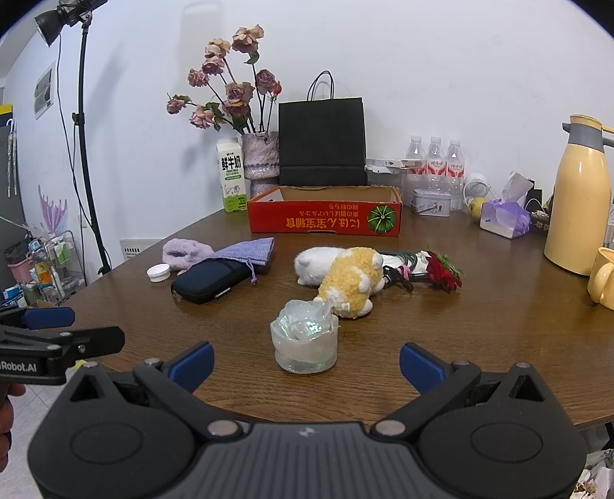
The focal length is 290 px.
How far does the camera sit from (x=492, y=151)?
70.1 centimetres

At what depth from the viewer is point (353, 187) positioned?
74.8cm

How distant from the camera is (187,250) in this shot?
1.382 ft

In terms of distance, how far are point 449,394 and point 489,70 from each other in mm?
1003

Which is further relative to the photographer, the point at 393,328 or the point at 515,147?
the point at 515,147

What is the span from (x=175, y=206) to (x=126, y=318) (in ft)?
2.921

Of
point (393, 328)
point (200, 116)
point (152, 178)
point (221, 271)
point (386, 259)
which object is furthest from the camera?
point (152, 178)

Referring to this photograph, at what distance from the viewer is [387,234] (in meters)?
0.563

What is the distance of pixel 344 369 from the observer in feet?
0.809

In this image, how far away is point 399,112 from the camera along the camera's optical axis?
29.10 inches

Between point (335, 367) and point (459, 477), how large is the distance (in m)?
0.217

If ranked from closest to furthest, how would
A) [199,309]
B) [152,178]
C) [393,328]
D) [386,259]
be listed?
[393,328]
[199,309]
[386,259]
[152,178]

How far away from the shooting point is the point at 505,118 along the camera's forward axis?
638 millimetres

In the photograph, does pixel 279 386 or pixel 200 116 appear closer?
pixel 279 386

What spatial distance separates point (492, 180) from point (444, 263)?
642 millimetres

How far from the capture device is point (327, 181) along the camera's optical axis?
0.784 meters

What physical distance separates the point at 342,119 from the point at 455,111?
1.204 feet

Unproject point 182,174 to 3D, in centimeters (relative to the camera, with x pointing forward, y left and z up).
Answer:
(101.4, 50.9, 41.1)

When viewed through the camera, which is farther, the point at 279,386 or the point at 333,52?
the point at 333,52

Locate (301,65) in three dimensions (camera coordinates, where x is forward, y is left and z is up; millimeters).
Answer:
(738, 24, 684)

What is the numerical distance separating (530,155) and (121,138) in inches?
64.97

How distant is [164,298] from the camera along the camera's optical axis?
377mm

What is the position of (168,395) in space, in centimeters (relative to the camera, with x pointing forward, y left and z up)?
(6.5, 3.8, -3.2)
